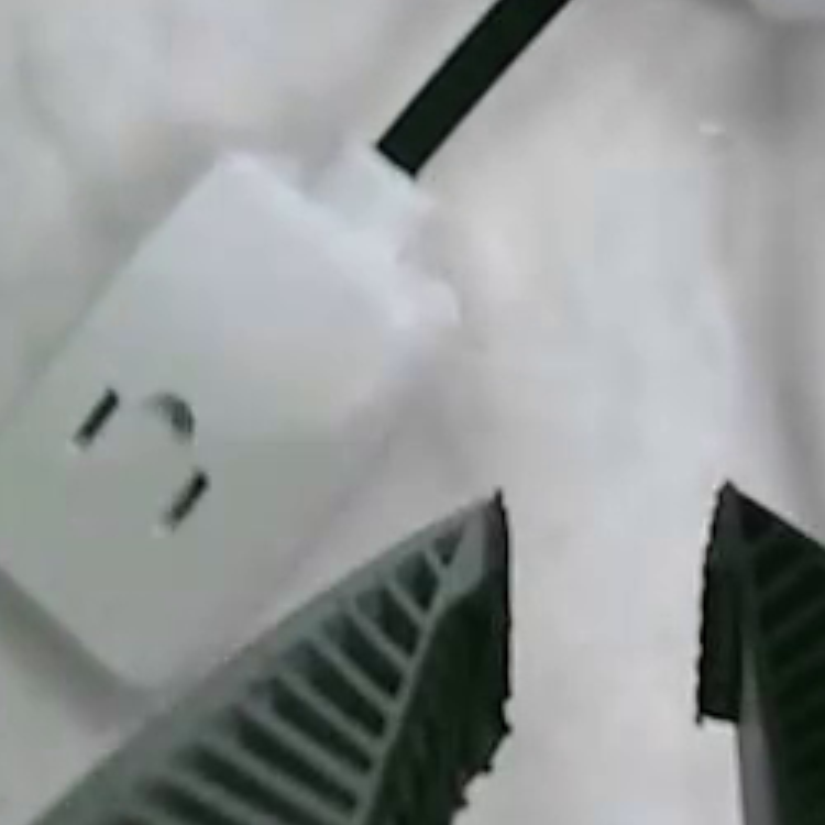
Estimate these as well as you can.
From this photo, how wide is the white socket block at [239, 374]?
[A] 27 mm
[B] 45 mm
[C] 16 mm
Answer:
[A]
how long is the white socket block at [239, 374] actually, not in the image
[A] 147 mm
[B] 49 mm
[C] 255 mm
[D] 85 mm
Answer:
[B]
